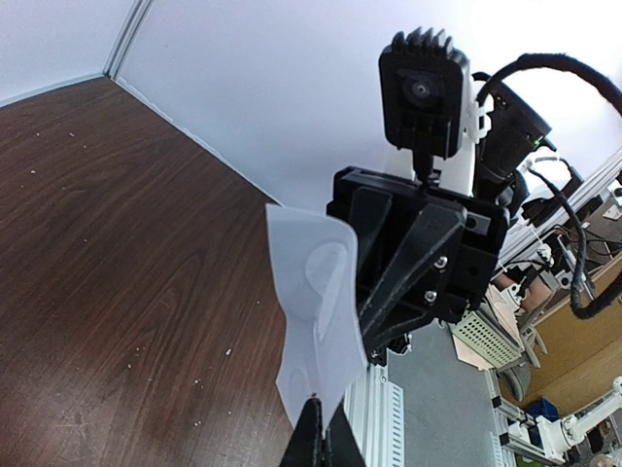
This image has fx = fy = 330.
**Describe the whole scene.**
Seen at a tilt, a wood-grain table stands beside plain pale wall panels. A black robot gripper with a camera and a thick cable holds a thin, whitish sheet, and dark pointed gripper tips show at the bottom. On the right is a cluttered area with a grey floor, a pale perforated basket and parts of other equipment.

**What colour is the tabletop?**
The tabletop is dark brown.

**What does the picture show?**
A black robot gripper with a camera mounted on it is holding a thin white sheet over a wood-grain table, with another gripper's dark tips at the bottom edge.

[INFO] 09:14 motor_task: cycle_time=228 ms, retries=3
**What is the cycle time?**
The cycle time is 228 ms.

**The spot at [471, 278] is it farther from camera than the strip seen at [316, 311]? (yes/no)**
yes

